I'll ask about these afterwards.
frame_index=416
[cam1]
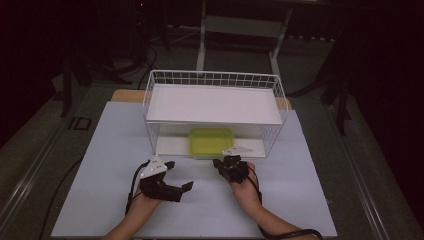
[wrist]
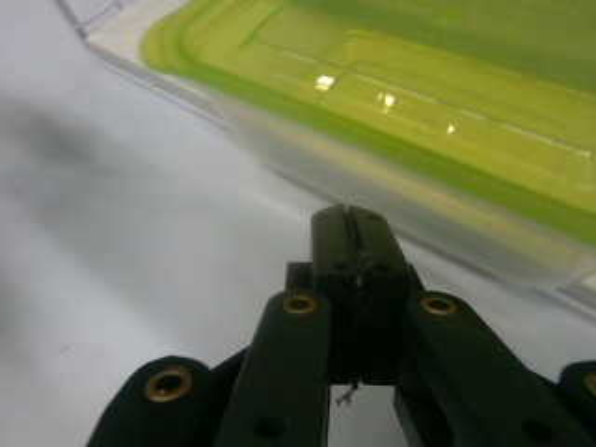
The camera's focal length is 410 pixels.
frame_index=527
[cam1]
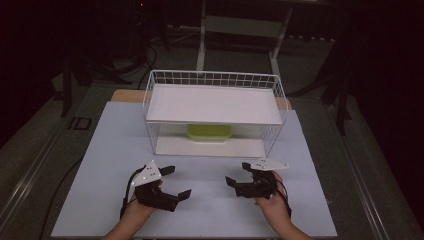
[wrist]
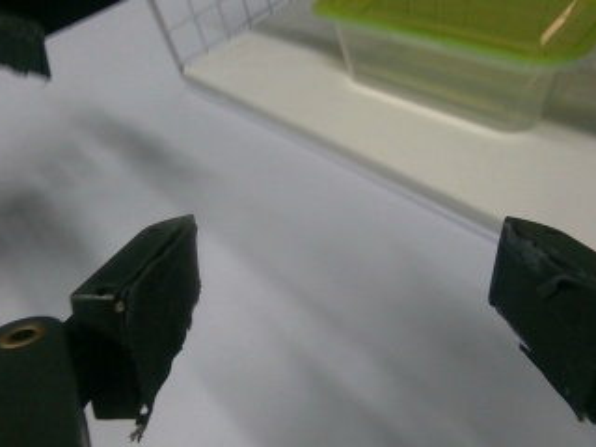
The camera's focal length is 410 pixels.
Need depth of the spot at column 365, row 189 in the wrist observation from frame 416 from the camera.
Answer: 15.2 centimetres
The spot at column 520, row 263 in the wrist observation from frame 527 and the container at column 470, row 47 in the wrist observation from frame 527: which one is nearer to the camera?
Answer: The spot at column 520, row 263 in the wrist observation from frame 527
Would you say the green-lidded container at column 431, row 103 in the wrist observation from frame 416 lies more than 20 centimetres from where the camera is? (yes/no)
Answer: No
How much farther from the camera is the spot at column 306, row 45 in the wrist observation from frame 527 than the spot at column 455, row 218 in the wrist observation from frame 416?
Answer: 18.2 centimetres
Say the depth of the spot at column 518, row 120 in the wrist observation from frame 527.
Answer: 21.7 centimetres
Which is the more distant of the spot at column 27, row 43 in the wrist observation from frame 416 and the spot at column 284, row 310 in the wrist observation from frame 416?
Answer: The spot at column 27, row 43 in the wrist observation from frame 416
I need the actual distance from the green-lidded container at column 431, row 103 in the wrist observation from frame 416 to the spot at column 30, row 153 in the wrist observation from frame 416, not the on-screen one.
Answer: 19.1 centimetres
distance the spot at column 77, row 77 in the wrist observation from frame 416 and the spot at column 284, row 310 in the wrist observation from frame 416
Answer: 22.4 centimetres
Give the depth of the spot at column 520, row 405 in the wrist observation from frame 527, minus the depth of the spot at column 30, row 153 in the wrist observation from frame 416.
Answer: -5.3 centimetres
